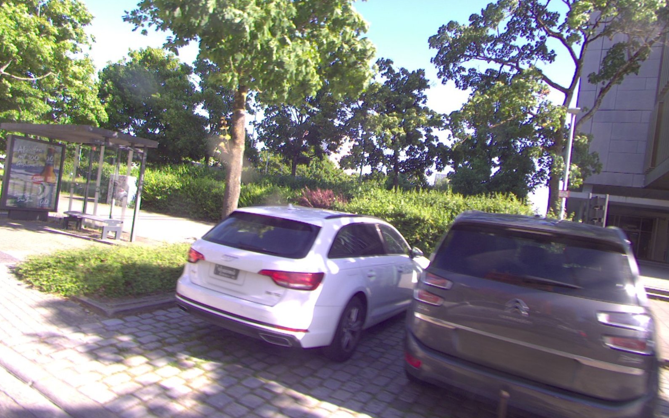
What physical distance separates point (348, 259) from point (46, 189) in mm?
10725

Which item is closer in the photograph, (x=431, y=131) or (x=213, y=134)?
(x=431, y=131)

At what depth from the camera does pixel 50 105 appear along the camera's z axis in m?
24.4

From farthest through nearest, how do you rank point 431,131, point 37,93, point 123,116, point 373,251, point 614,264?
point 123,116
point 37,93
point 431,131
point 373,251
point 614,264

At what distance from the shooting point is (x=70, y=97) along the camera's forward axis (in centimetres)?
2364

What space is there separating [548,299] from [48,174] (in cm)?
1263

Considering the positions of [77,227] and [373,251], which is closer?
[373,251]

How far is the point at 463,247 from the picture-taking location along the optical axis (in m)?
3.27

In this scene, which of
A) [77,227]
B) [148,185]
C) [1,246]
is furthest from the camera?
[148,185]

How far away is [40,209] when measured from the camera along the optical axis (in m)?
11.1

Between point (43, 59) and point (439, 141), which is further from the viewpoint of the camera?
point (439, 141)

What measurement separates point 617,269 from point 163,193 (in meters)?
19.5

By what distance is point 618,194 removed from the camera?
2847 centimetres

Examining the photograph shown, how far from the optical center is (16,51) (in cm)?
1177

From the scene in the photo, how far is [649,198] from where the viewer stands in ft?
92.9

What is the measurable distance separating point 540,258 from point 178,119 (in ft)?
87.3

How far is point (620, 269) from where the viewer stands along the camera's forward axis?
274cm

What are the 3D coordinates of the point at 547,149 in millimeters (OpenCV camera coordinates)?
(8650, -2323, 17101)

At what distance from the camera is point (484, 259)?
140 inches

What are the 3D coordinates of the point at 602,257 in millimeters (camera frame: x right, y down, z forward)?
(1825, 316, 2863)

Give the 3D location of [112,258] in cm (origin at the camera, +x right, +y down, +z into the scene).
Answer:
(-308, 66, 568)

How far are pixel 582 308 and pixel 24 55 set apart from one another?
16615mm

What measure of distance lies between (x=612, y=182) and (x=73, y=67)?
28.3 meters
